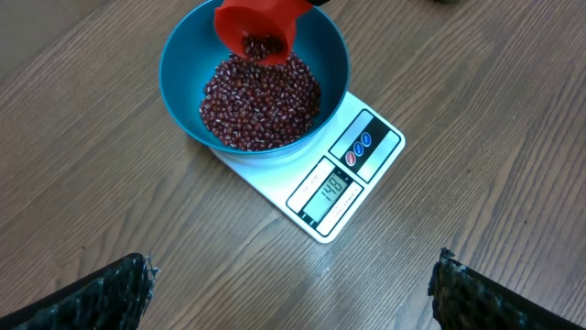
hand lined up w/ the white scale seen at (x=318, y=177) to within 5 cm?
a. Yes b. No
b.
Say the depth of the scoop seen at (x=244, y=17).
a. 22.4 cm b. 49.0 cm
a.
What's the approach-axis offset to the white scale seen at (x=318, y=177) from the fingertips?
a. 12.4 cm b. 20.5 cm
b.
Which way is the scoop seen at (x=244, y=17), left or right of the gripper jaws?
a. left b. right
a.
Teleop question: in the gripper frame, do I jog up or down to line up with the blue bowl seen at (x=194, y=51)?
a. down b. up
b.
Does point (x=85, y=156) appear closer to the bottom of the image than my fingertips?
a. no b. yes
a.
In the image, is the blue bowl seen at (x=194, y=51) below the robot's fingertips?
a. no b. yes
a.
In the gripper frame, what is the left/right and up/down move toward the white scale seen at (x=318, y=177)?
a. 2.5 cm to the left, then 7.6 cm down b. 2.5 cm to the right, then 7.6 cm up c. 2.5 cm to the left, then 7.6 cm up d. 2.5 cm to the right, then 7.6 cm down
d.
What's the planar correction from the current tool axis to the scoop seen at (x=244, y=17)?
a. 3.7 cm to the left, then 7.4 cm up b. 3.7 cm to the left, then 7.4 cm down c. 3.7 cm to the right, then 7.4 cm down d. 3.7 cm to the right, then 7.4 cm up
a.
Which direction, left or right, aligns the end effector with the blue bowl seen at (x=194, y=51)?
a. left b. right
a.
